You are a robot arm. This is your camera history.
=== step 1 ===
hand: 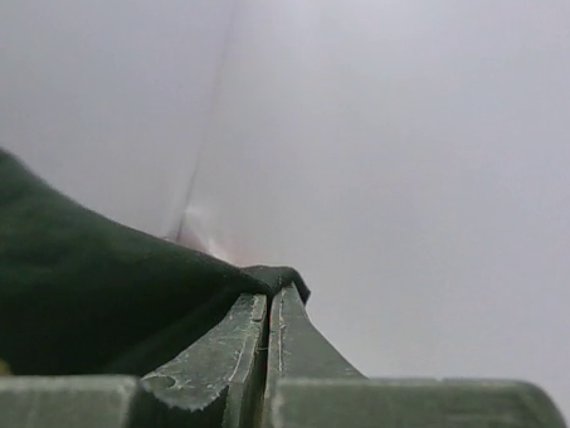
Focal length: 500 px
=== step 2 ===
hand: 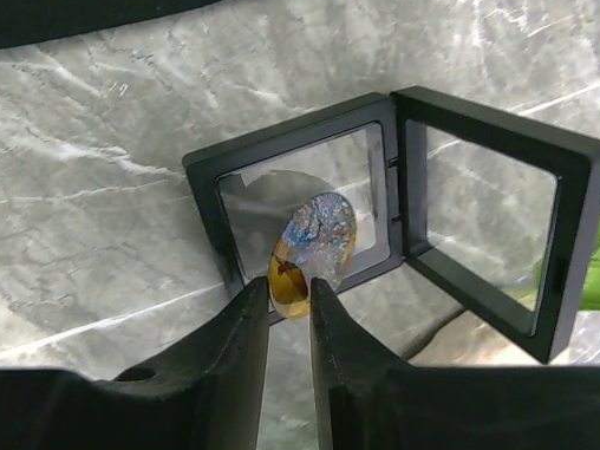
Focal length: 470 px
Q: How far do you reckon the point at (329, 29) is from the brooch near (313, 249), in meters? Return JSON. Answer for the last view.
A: {"answer_m": 0.068}
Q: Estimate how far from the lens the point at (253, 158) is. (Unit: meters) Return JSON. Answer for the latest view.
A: {"answer_m": 0.139}
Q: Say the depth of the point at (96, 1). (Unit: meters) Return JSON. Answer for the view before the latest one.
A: {"answer_m": 0.792}
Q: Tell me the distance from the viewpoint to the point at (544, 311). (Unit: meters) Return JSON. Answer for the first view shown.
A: {"answer_m": 0.642}
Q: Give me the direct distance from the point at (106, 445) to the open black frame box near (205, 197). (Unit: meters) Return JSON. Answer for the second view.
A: {"answer_m": 0.098}
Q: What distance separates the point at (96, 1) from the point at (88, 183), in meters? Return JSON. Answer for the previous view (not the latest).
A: {"answer_m": 0.336}
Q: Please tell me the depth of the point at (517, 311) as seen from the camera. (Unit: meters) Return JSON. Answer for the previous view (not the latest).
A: {"answer_m": 0.668}
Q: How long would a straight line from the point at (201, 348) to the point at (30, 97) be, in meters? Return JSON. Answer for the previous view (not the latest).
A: {"answer_m": 0.838}
